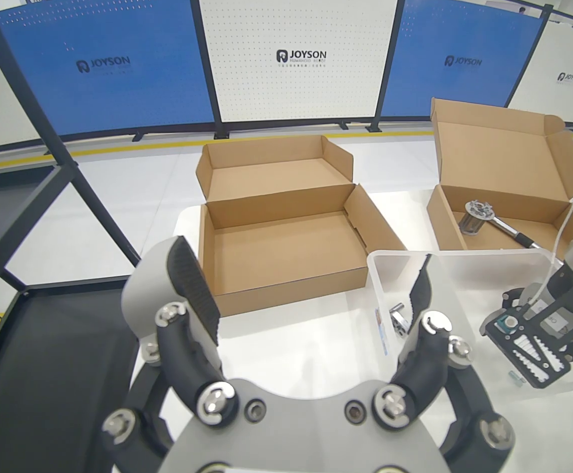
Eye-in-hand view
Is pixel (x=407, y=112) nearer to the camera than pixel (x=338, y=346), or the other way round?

pixel (x=338, y=346)

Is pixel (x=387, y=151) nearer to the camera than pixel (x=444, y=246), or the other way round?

pixel (x=444, y=246)

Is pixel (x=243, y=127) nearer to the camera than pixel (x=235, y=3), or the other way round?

pixel (x=235, y=3)

